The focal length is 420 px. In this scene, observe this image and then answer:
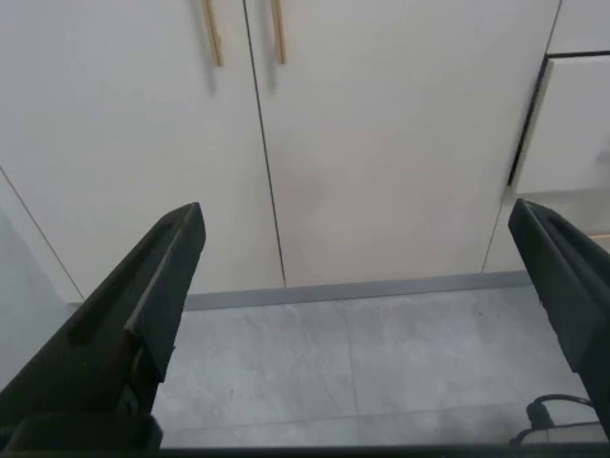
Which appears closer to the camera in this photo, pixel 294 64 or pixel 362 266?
pixel 294 64

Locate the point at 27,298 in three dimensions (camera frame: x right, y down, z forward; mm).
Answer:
(-467, 117, 713)

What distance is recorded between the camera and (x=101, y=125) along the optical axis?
0.584 metres

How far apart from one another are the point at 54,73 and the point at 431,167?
0.542 metres

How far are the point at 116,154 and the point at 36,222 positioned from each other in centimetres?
20.5

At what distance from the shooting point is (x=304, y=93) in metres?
0.563

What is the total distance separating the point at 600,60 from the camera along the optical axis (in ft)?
1.774

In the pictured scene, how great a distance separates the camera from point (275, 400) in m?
0.755

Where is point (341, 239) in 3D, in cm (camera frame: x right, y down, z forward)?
(6.8, 1.9, 74.6)

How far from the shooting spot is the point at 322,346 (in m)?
0.841

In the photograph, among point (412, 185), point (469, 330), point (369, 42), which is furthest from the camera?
point (469, 330)

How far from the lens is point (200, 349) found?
85.5 centimetres

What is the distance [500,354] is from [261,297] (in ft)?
1.688

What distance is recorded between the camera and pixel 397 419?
708mm

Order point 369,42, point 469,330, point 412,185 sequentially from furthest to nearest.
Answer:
point 469,330, point 412,185, point 369,42

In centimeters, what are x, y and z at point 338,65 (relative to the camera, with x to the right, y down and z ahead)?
(4.6, -21.6, 54.0)

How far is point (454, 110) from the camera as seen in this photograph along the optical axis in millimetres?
583

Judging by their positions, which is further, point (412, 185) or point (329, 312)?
point (329, 312)

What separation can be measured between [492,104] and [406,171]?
15.8cm

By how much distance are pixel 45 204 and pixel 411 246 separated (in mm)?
621

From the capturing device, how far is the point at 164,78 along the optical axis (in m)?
0.545

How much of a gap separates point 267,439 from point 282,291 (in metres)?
0.310
